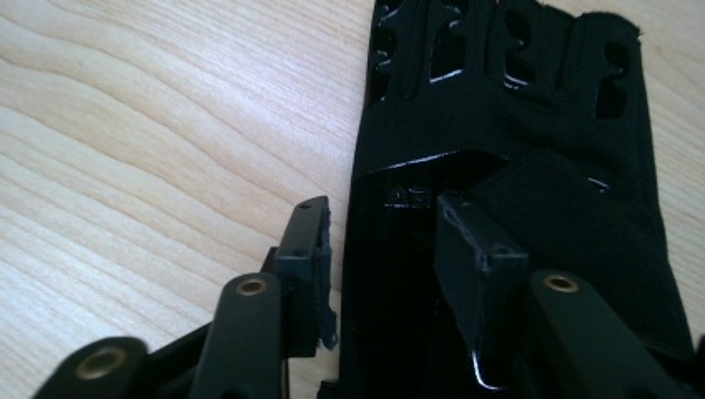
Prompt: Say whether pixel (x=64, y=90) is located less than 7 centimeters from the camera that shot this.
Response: no

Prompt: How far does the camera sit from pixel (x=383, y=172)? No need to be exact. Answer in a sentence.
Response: It's 10 centimeters away.

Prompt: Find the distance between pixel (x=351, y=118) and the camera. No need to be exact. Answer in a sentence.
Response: The camera is 13 centimeters from pixel (x=351, y=118).

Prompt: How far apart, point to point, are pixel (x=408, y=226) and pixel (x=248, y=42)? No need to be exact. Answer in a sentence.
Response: I'd say 10 centimeters.

